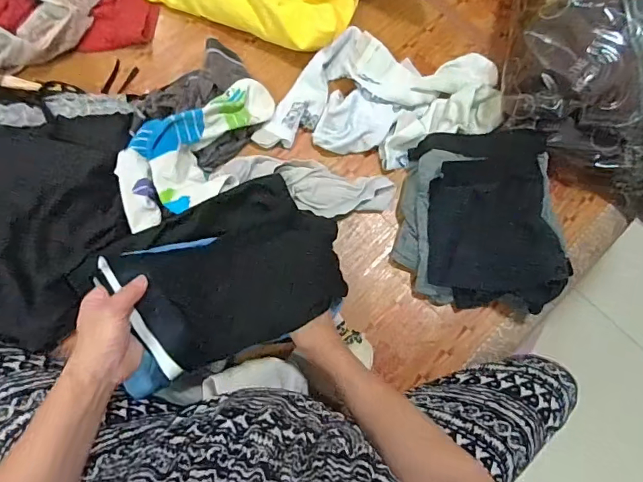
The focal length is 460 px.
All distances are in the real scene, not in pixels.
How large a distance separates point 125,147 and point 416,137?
0.43m

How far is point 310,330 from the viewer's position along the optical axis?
1.777 feet

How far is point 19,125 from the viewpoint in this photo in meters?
0.63

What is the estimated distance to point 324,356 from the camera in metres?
0.52

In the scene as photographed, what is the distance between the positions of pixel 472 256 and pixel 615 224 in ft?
0.88

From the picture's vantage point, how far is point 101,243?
24.52 inches

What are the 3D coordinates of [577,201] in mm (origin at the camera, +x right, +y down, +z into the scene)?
(410, -63, 732)

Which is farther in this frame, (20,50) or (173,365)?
(20,50)

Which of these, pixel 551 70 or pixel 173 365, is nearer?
pixel 173 365

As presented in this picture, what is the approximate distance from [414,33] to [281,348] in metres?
0.58

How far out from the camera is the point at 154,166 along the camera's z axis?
0.65 metres

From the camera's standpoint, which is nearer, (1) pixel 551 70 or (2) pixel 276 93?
(1) pixel 551 70

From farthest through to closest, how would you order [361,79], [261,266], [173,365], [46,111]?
1. [361,79]
2. [46,111]
3. [261,266]
4. [173,365]

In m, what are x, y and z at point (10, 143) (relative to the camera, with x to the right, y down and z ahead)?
(-0.424, -0.132, 0.622)

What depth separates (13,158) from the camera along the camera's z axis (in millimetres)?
617

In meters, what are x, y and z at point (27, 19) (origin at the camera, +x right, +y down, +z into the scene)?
(-0.480, -0.361, 0.745)

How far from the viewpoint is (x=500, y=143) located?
66.3 cm

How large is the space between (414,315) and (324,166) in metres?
0.26

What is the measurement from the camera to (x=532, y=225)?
645 mm

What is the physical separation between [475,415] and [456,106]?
456 millimetres

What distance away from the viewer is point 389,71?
29.70 inches

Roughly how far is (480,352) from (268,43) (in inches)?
23.78

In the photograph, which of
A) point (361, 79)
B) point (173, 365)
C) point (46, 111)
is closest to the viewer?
point (173, 365)
